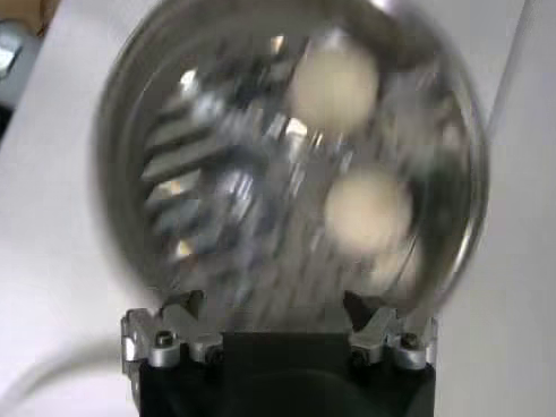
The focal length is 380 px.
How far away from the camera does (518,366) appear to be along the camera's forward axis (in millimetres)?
531

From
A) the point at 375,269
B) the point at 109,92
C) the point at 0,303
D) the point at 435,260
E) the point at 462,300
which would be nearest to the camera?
the point at 109,92

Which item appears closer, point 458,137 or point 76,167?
point 458,137

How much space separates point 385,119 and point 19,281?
433mm

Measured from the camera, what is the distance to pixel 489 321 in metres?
0.526

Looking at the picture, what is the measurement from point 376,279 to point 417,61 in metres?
0.185

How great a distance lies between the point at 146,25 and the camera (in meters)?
0.243

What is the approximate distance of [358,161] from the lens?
349 mm

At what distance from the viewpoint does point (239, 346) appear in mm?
158

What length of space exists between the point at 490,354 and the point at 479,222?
0.326m

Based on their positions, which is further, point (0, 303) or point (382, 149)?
point (0, 303)

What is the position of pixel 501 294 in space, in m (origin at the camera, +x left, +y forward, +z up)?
(-0.308, 0.533, -0.118)

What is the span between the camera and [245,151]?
32.7 centimetres

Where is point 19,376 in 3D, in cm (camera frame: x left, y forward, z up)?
(29.5, 40.7, -19.2)

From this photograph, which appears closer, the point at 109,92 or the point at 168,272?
the point at 109,92

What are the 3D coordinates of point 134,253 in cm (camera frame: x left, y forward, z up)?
(10.5, 26.7, -3.2)

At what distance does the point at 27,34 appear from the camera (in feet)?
2.987

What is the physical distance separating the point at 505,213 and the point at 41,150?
0.613 meters

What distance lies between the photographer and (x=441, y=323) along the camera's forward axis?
1.670 ft

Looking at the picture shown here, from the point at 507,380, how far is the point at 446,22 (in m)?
0.508

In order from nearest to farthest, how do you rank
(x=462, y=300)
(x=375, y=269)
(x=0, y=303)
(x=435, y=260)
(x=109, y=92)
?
(x=109, y=92) < (x=435, y=260) < (x=375, y=269) < (x=0, y=303) < (x=462, y=300)

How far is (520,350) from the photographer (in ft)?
1.754

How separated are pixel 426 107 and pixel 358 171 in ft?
0.256
